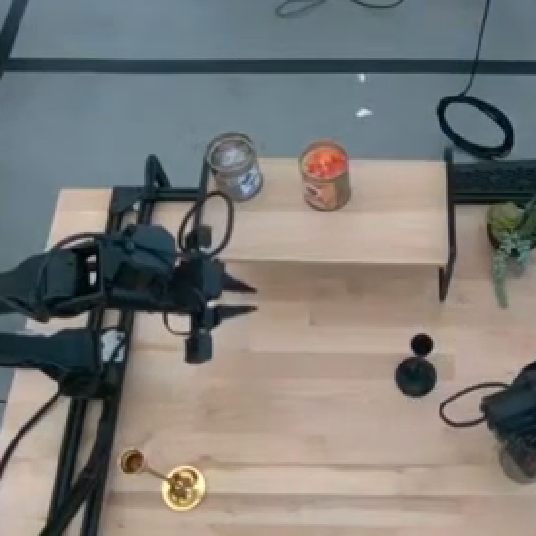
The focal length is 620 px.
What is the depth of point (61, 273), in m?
0.716
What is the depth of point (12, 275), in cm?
71.7
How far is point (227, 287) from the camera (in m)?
0.874
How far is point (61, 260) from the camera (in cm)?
72.4
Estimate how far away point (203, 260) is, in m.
0.765
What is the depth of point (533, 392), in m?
0.764
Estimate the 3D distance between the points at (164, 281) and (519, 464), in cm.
53.0
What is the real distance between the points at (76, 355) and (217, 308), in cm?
24.8
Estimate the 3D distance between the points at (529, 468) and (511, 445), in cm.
3.9
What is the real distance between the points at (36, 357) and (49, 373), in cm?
3.9
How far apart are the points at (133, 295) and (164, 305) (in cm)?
4.0
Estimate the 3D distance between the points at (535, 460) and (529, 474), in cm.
2.0
